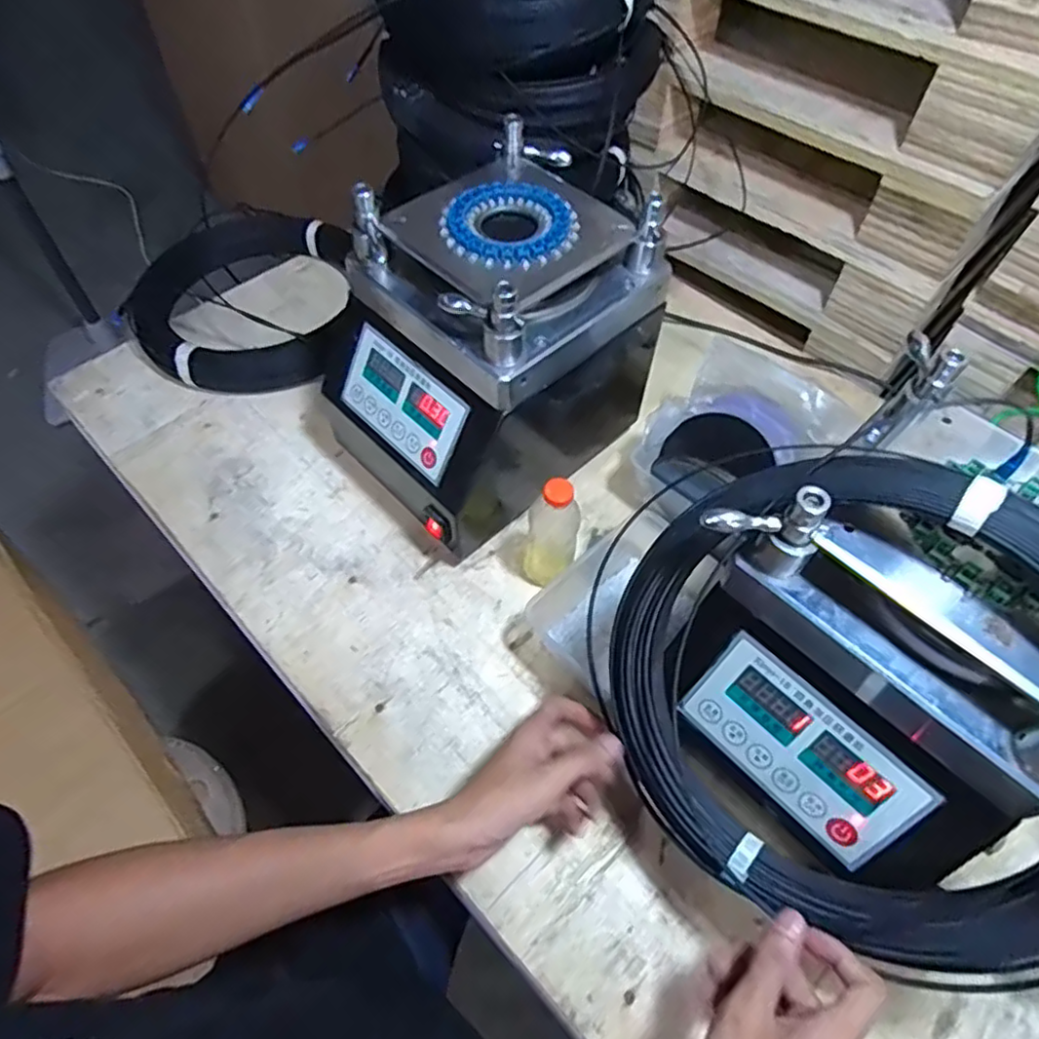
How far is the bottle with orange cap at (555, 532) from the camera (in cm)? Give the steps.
Edges: (561, 477), (543, 586)
Physical size ≈ 10.8 cm
Apparent size = √((561 − 543)² + (586 − 477)²) = 110 px
Focal length ≈ 660 px
Depth = focal length × physical size ÷ apparent size = 660 × 10.8 ÷ 110 = 64.8 cm
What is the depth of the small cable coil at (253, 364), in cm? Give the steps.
Edges: (121, 306), (347, 306)
Physical size ≈ 30.2 cm
Apparent size = 347 − 121 = 226 px
Depth = focal length × physical size ÷ apparent size = 660 × 30.2 ÷ 226 = 88.2 cm
